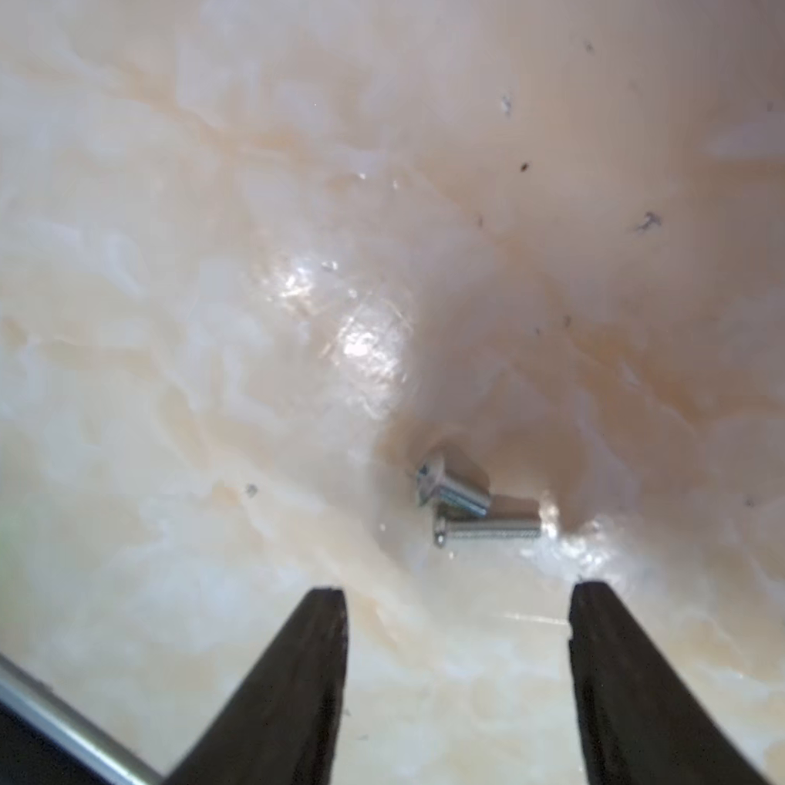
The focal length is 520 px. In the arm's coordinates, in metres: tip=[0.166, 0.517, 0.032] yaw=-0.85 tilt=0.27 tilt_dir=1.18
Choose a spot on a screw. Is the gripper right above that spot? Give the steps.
Screw: pixel (439, 485)
Where the gripper would land: (463, 558)
Gap right in the picture ~ -0.005 m
Gap up in the picture ~ 0.017 m
Picture right, in the arm's axes = (cos(yaw), sin(yaw)) = (cos(-0.85), sin(-0.85)) = (0.660, -0.751)
Picture up, in the arm's axes = (-sin(yaw), cos(yaw)) = (0.751, 0.660)
Move = gap right * picture right + gap up * picture up = -0.005 * (0.660, -0.751) + 0.017 * (0.751, 0.660) = (0.009, 0.015) m
Goal = tip + move = (0.166, 0.517) + (0.009, 0.015) = (0.175, 0.532) m
Length of the move = sqrt(0.009**2 + 0.015**2) = 0.017 m
Lined up (within 0.02 m)? 0.017 < 0.02, so yes
